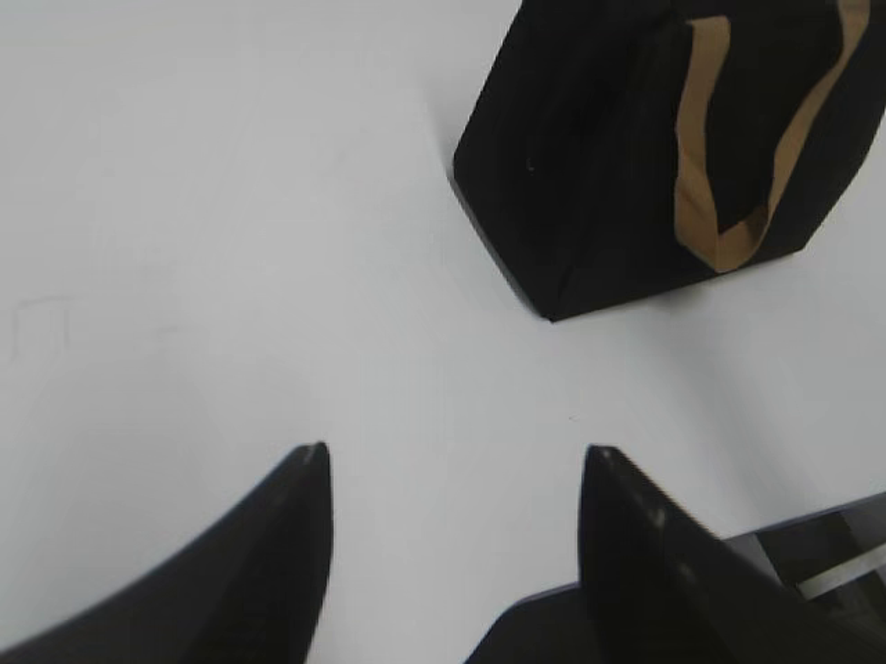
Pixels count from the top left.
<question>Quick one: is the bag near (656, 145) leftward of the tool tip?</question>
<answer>no</answer>
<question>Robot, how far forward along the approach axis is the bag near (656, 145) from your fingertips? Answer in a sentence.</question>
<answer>The fingertips would come level with the bag near (656, 145) after a forward move of 0.275 m.</answer>
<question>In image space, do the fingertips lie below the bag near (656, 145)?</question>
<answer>Yes.</answer>
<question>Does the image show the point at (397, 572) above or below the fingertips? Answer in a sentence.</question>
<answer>The point at (397, 572) appears below the fingertips in the image.</answer>
